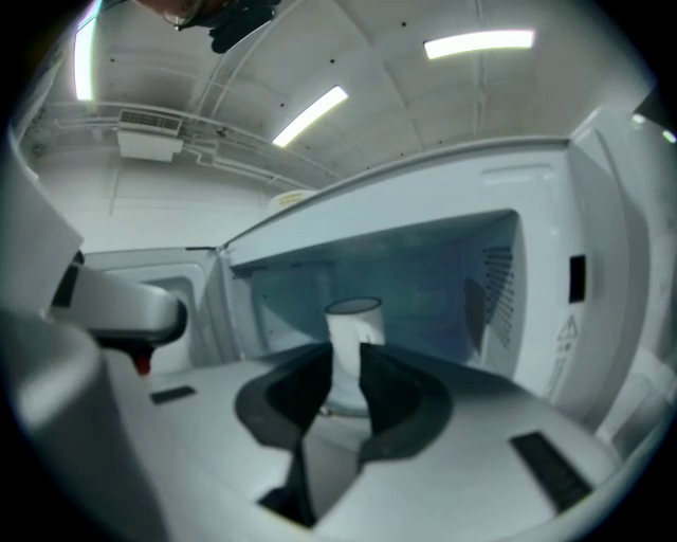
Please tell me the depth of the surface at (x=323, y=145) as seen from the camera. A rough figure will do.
roughly 10 ft
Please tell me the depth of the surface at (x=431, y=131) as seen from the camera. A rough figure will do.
roughly 9 ft
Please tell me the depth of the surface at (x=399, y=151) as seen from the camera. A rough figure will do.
roughly 12 ft
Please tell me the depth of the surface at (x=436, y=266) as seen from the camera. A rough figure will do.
roughly 1 ft
